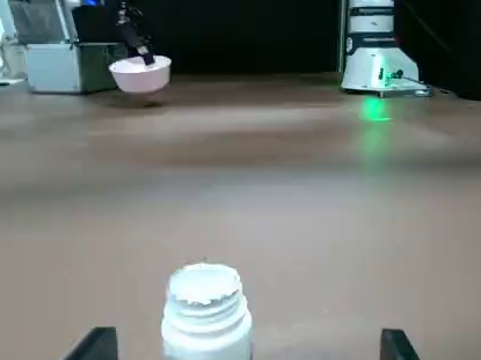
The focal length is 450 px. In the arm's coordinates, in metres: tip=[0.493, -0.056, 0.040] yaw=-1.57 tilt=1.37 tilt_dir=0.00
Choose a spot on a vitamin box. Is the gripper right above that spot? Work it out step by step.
Vitamin box: at (209, 351)
Where the gripper would land: (252, 358)
Error right in the image ≈ -0.015 m
Error up in the image ≈ -0.005 m
Image right, in the arm's axes = (cos(yaw), sin(yaw)) = (cos(-1.57), sin(-1.57)) = (0.001, -1.000)
Image up, in the arm's axes = (-sin(yaw), cos(yaw)) = (1.000, 0.001)
Move = error right × image right + error up × image up = -0.015 × (0.001, -1.000) + (-0.005) × (1.000, 0.001) = (-0.005, 0.015) m
Target = tip + move = (0.493, -0.056) + (-0.005, 0.015) = (0.488, -0.041) m
Length of the move = √((-0.005)² + 0.015²) = 0.016 m
Lined up (within 0.02 m)? 0.016 < 0.02, so yes
